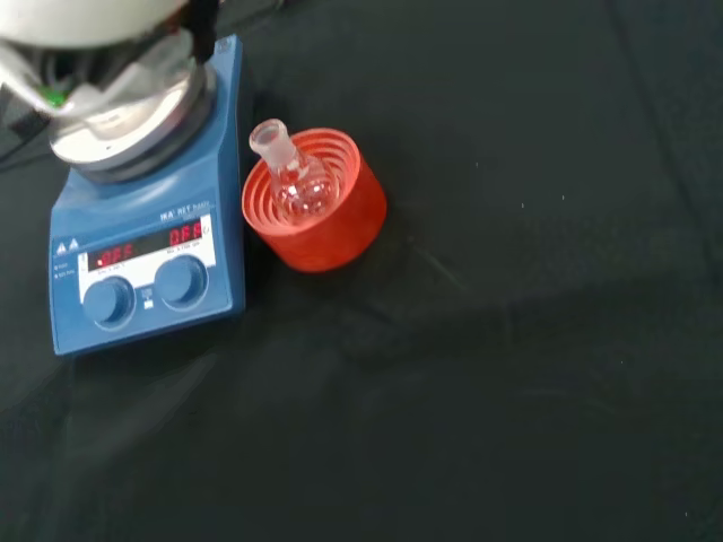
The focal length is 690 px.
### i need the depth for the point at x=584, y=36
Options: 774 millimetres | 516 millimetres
516 millimetres

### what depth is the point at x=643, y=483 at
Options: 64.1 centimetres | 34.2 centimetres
34.2 centimetres

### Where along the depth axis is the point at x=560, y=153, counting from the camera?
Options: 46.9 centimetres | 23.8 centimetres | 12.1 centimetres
46.9 centimetres

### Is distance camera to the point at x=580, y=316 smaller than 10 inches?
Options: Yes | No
No

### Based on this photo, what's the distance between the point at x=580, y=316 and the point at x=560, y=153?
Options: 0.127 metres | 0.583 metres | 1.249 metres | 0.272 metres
0.127 metres

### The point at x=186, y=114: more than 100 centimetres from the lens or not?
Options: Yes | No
No

